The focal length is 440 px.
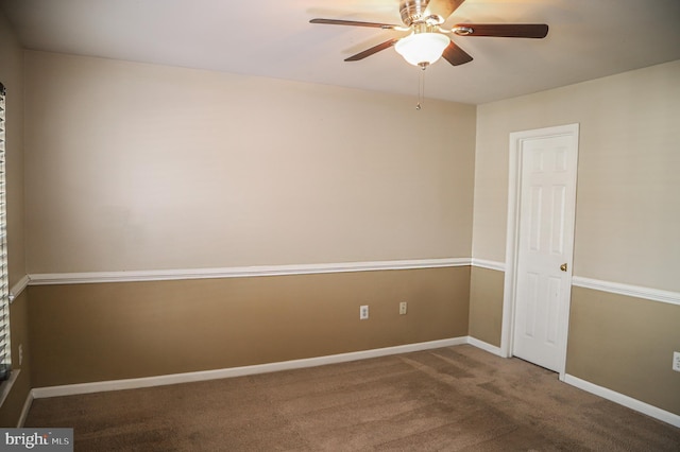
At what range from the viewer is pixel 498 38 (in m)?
2.62

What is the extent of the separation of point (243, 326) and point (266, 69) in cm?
202

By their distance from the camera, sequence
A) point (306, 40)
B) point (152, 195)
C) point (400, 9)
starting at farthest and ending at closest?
1. point (152, 195)
2. point (306, 40)
3. point (400, 9)

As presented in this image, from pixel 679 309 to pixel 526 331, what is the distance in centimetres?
130

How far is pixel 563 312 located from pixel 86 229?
375cm

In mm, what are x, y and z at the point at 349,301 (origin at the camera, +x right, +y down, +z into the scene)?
(81, 682, 3992)

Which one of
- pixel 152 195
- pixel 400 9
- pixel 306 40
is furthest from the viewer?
pixel 152 195

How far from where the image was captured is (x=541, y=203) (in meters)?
3.92

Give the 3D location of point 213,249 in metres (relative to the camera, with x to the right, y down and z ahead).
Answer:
(-0.99, 0.19, 3.48)

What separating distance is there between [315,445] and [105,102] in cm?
269

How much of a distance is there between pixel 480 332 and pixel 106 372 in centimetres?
334

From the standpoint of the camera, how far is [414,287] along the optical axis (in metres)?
4.30

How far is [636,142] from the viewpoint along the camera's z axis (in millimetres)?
3186

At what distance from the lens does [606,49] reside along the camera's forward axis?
108 inches

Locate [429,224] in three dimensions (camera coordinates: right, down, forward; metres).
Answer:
(0.88, -0.02, 4.36)

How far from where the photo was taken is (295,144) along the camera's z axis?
3.71 metres

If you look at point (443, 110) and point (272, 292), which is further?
point (443, 110)

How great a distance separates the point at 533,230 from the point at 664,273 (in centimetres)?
110

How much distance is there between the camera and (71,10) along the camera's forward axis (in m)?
2.31

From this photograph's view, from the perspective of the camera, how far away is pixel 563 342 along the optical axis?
3664mm

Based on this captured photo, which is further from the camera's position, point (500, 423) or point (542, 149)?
point (542, 149)

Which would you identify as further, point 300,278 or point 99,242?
point 300,278

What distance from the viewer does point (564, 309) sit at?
367cm
